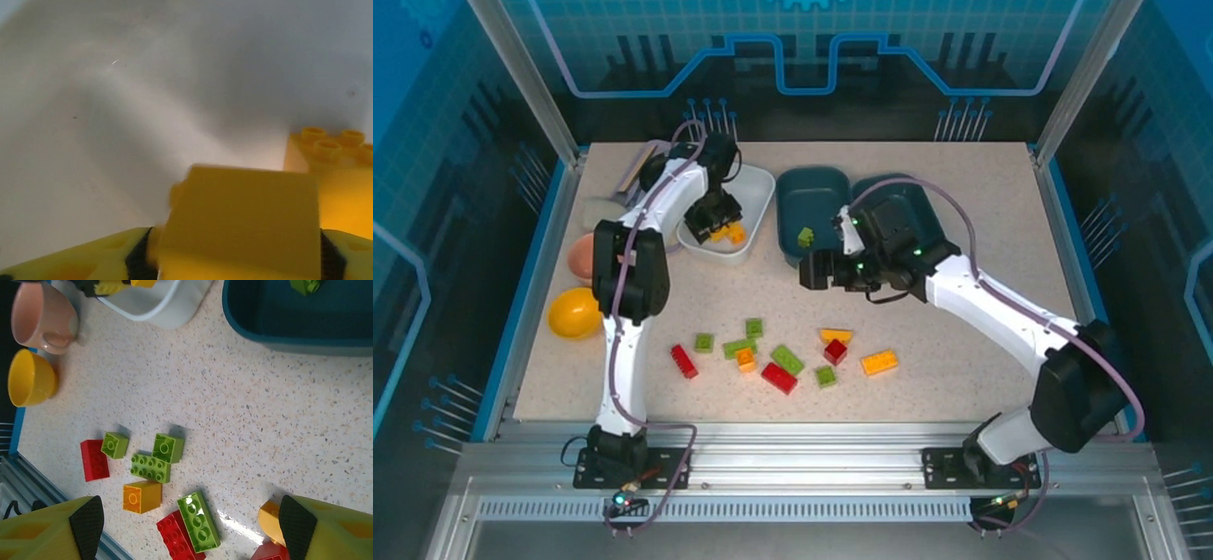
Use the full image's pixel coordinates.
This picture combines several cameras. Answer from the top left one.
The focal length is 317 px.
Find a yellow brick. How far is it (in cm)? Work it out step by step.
Pixel: (243, 235)
Edge pixels: (159, 241), (320, 250)
Apparent span = sqrt((320 - 159)^2 + (250 - 241)^2) = 161 px
Physical span ≈ 4.0 cm
Depth = focal length * physical span / apparent span = 317 * 4.0 / 161 = 7.9 cm
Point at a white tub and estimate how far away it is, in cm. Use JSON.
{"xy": [134, 56], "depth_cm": 12.1}
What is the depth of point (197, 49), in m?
0.121
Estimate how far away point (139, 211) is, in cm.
14.3
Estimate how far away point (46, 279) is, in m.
0.063
